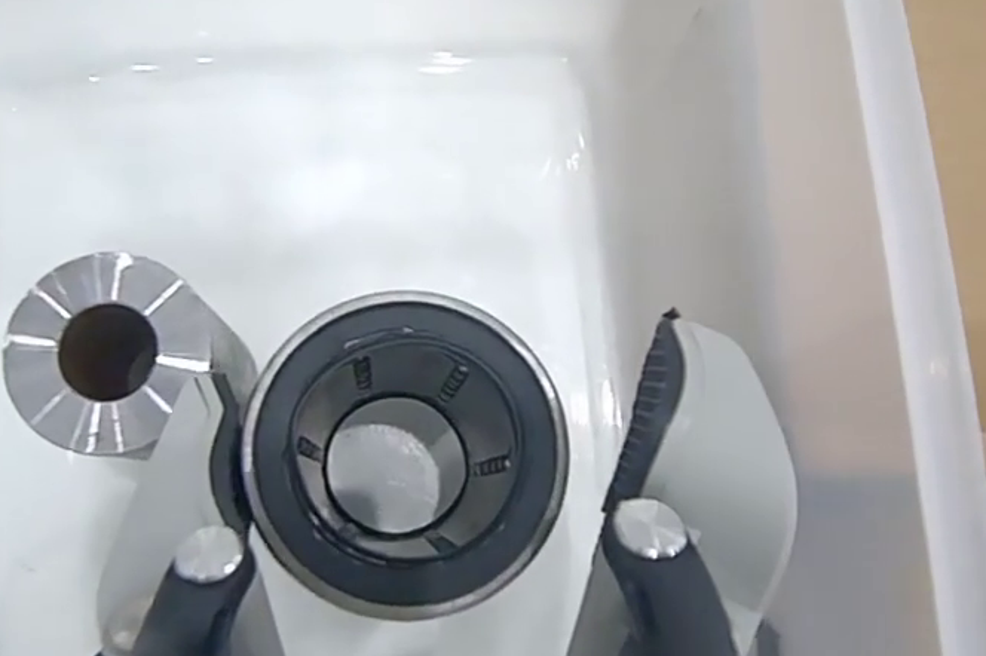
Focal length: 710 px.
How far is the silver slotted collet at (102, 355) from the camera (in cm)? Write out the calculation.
Actual size ≈ 3.7 cm
Edges: (35, 429), (176, 275)
Apparent size = sqrt((176 - 35)^2 + (429 - 275)^2) = 209 px
Distance = focal length * actual size / apparent size = 710 * 3.7 / 209 = 12.6 cm
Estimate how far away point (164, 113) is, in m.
0.188
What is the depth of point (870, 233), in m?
0.096
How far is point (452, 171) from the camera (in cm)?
19.2
